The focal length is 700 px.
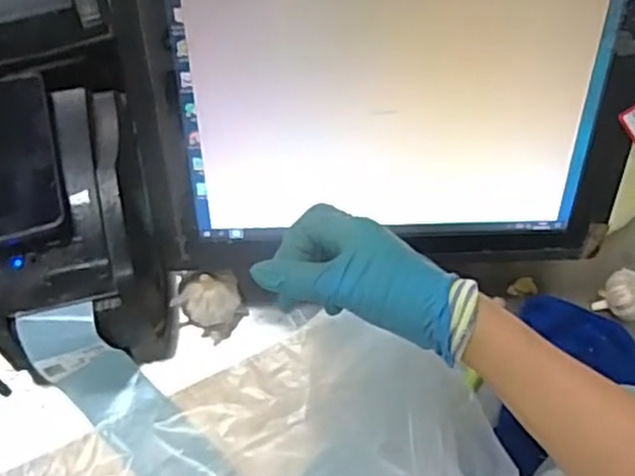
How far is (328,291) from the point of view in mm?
432

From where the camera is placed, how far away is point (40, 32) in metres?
0.679

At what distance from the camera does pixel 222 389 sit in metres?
0.662

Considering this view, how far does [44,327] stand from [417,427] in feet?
1.050

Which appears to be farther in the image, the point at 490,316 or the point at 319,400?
the point at 319,400

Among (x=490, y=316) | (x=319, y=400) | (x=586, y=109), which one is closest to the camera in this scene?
(x=490, y=316)

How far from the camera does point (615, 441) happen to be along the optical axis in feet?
1.212

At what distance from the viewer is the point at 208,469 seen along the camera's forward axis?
24.42 inches

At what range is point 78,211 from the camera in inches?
23.69

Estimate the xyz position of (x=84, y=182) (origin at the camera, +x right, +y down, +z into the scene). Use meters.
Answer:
(-0.198, -0.048, 0.607)

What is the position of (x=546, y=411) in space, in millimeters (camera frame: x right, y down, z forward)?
(133, 100, 401)

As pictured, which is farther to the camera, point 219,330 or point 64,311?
point 219,330

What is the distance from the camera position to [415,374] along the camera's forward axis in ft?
1.876

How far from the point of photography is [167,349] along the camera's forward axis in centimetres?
70.5

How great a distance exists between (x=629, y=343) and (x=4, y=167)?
59.2 centimetres

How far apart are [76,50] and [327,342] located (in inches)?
14.94

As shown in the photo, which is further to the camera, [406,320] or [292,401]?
[292,401]

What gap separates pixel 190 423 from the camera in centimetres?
64.5

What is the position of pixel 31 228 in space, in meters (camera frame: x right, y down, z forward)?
(-0.230, -0.008, 0.578)

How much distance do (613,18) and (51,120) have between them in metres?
0.479

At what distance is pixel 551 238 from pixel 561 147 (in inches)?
3.90

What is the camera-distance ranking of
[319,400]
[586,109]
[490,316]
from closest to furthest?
[490,316]
[586,109]
[319,400]

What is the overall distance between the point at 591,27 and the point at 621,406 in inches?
11.76
